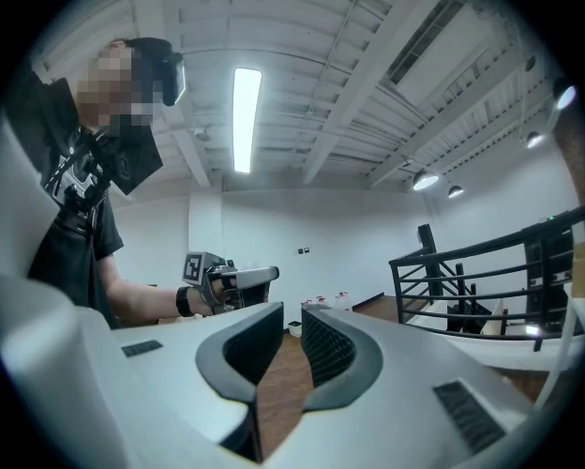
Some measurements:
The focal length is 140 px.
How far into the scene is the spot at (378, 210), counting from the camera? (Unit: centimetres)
Somewhere near 319.0 cm.

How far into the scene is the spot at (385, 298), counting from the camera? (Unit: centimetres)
Somewhere near 247.8 cm.

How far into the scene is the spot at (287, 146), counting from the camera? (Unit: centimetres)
Somewhere near 208.2 cm.

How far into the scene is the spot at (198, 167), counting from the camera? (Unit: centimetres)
Somewhere near 164.6 cm.

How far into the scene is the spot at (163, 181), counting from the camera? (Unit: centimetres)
Somewhere near 204.0 cm.

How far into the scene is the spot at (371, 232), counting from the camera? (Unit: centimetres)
Somewhere near 298.3 cm.

